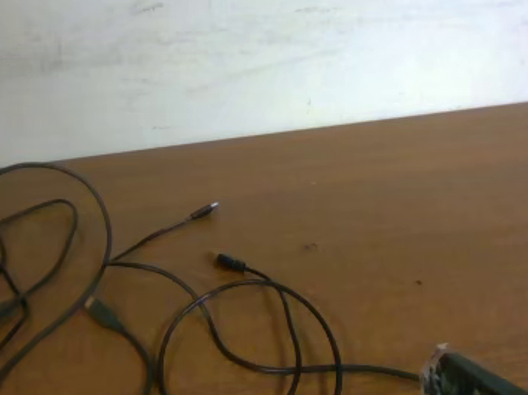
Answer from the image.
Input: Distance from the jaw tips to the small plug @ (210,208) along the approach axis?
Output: approximately 35.2 cm
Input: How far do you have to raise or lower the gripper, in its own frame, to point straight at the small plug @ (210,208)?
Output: down: 13.9 cm
